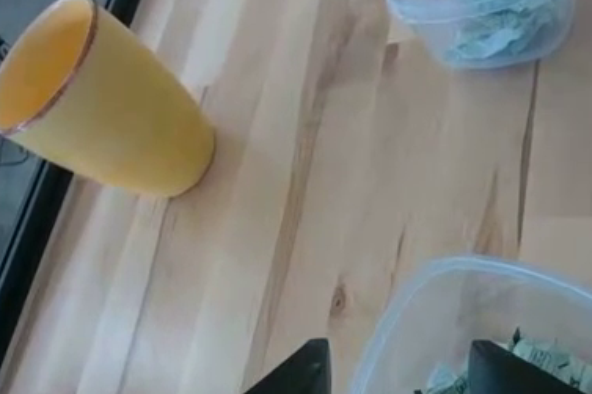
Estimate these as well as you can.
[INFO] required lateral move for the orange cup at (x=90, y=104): left
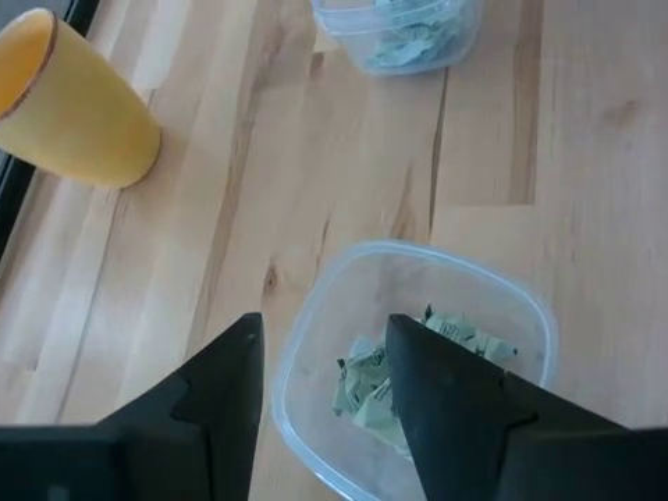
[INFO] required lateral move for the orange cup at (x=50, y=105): left
